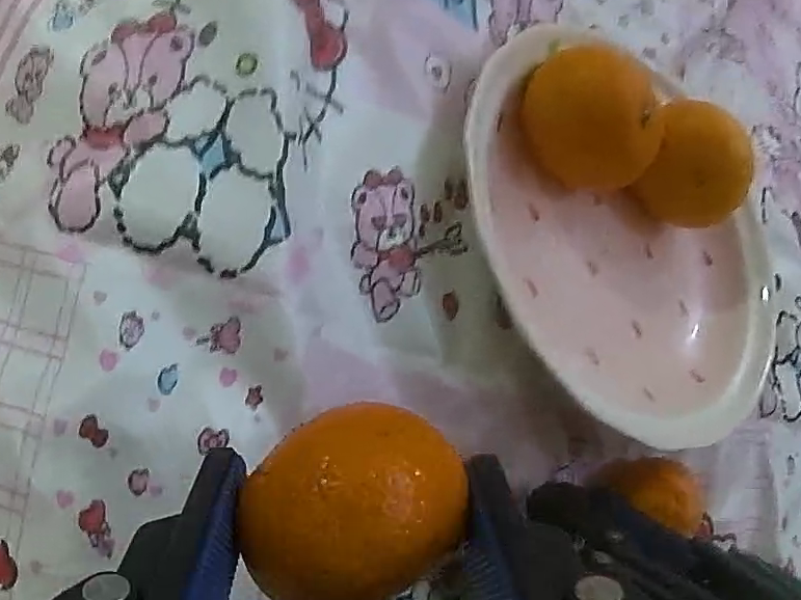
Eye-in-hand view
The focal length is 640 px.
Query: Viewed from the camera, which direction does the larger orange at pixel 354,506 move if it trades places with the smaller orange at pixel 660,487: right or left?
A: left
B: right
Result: B
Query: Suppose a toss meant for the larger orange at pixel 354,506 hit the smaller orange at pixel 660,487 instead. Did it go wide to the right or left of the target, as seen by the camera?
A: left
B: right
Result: B
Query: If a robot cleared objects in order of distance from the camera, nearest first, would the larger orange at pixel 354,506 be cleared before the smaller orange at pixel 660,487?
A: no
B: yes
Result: B
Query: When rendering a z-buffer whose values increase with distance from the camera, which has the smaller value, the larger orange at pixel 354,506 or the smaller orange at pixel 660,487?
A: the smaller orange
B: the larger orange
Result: B
